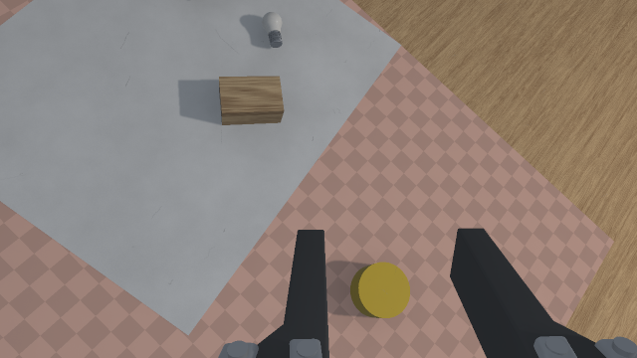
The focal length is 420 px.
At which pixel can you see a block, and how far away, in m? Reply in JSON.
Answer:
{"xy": [251, 99], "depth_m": 0.364}

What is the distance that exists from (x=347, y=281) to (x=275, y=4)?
28.2cm

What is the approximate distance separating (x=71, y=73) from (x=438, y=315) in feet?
1.25

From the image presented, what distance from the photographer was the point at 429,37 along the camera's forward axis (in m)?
1.37

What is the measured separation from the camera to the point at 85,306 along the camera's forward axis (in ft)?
1.03

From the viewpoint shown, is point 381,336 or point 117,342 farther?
point 381,336

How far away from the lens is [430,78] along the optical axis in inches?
17.43

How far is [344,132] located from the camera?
15.85 inches

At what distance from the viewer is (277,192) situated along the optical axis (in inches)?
14.61

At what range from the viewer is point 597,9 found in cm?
157.4

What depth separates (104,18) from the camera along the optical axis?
384mm

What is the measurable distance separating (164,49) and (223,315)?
0.24 m

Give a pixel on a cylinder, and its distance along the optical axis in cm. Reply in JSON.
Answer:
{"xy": [380, 290], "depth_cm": 34.1}

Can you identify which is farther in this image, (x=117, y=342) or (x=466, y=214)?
(x=466, y=214)

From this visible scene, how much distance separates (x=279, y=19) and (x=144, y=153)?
0.580 feet

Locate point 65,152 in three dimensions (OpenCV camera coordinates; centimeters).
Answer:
(-20.6, -2.1, 34.3)

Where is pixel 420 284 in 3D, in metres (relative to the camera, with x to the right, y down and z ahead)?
(0.090, 0.094, 0.374)

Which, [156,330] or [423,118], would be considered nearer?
[156,330]

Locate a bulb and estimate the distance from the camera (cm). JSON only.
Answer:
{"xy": [273, 28], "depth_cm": 40.1}

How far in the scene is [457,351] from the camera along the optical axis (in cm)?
36.4
